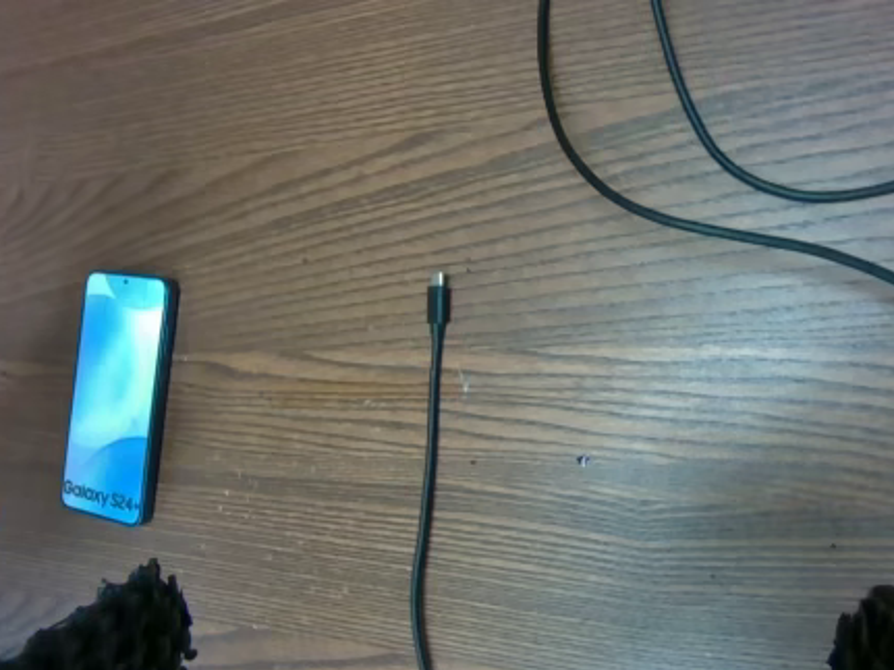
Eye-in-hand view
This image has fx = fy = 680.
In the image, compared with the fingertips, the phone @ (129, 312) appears higher.
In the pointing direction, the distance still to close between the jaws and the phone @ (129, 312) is 12.9 in.
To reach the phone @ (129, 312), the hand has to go left.
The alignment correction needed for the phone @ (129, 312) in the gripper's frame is 10.1 in left and 2.8 in down.
